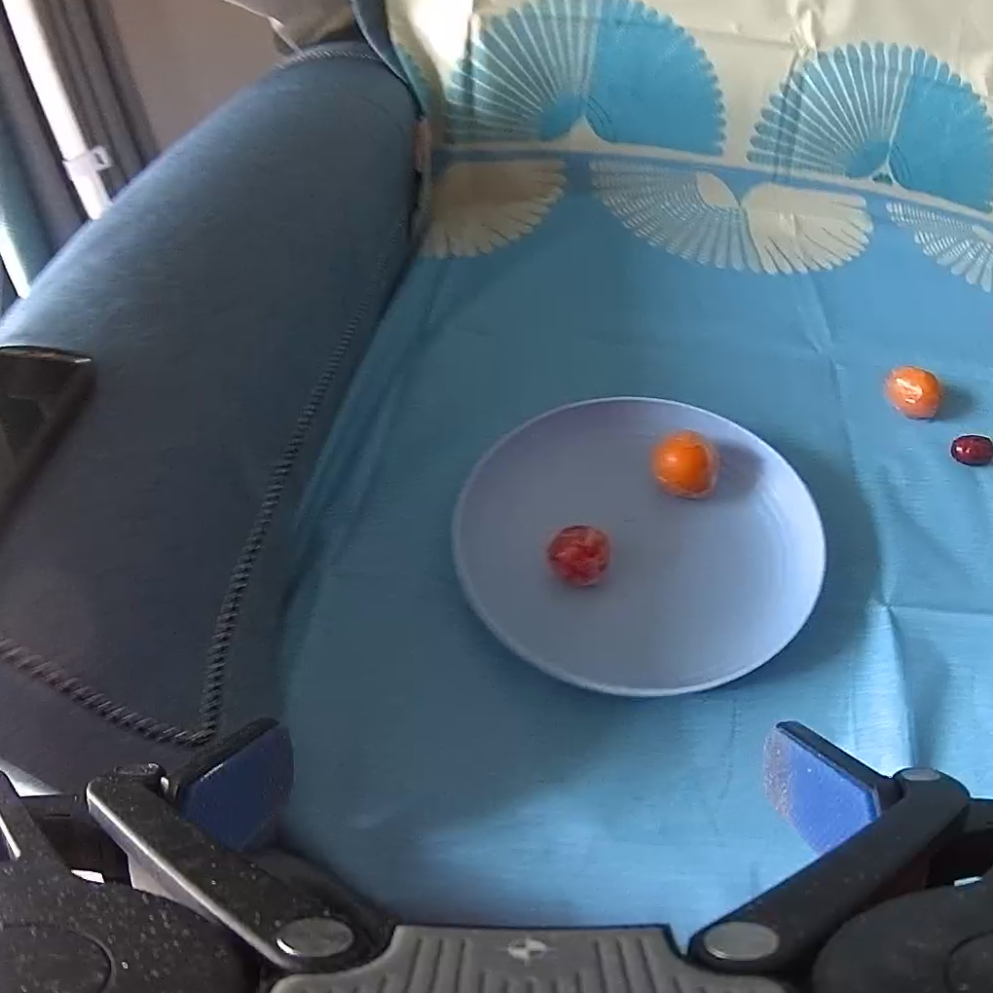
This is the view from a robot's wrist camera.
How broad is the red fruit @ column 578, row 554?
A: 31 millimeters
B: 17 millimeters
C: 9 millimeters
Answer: A
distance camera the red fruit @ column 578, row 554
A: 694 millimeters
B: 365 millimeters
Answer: B
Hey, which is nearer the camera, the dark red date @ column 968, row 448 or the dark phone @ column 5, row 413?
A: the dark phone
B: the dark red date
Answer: A
